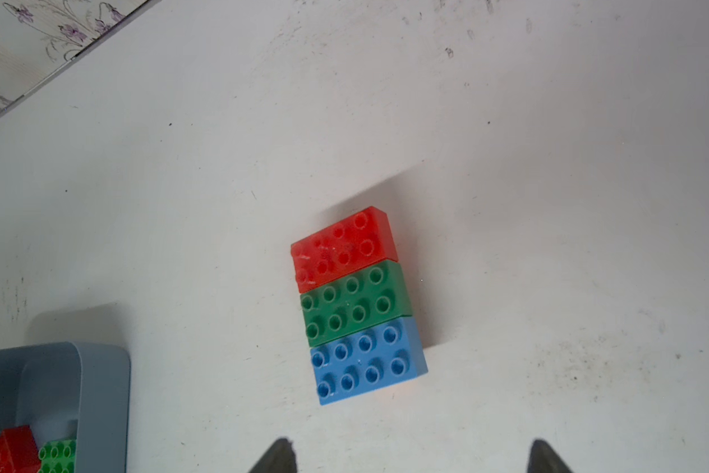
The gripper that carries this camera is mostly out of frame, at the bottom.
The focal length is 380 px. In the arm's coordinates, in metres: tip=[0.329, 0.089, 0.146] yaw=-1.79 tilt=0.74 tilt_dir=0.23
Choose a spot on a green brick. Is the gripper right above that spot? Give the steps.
Green brick: at (364, 298)
Going straight down, the gripper lands at: (490, 383)
Gap right in the image: about -0.065 m
Gap up in the image: about 0.045 m
Image right, in the arm's axes = (cos(yaw), sin(yaw)) = (cos(-1.79), sin(-1.79)) = (-0.217, -0.976)
Image up, in the arm's axes = (-sin(yaw), cos(yaw)) = (0.976, -0.217)
Move = gap right * image right + gap up * image up = -0.065 * (-0.217, -0.976) + 0.045 * (0.976, -0.217) = (0.058, 0.054) m
Target = tip + move = (0.329, 0.089) + (0.058, 0.054) = (0.387, 0.143) m
Distance to move = sqrt(0.058^2 + 0.054^2) = 0.079 m
Lined up (within 0.02 m)? 0.079 >= 0.02, so no
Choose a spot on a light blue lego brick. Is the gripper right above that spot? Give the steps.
Light blue lego brick: at (372, 358)
Going straight down, the gripper lands at: (490, 383)
Gap right in the image: about -0.059 m
Gap up in the image: about 0.013 m
Image right, in the arm's axes = (cos(yaw), sin(yaw)) = (cos(-1.79), sin(-1.79)) = (-0.217, -0.976)
Image up, in the arm's axes = (-sin(yaw), cos(yaw)) = (0.976, -0.217)
Move = gap right * image right + gap up * image up = -0.059 * (-0.217, -0.976) + 0.013 * (0.976, -0.217) = (0.025, 0.055) m
Target = tip + move = (0.329, 0.089) + (0.025, 0.055) = (0.354, 0.144) m
Distance to move = sqrt(0.025^2 + 0.055^2) = 0.060 m
Lined up (within 0.02 m)? 0.060 >= 0.02, so no
